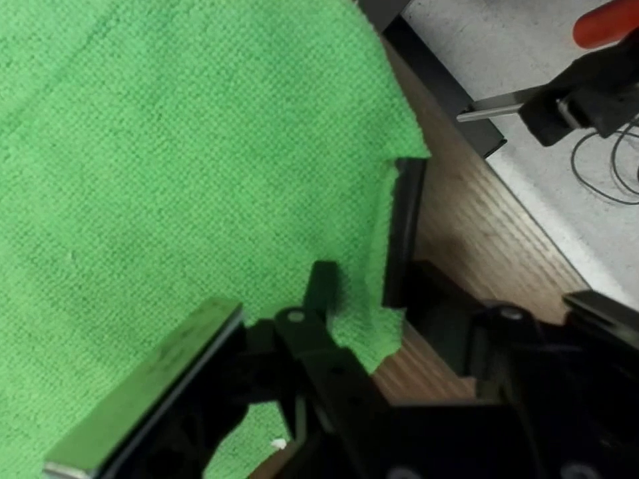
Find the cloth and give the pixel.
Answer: (135, 167)
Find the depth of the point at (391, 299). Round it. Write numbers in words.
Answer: Sixteen centimetres.
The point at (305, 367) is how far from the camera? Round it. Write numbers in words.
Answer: Ten centimetres.
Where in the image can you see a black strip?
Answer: (405, 233)
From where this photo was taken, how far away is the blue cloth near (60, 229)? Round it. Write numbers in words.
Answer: Not found.
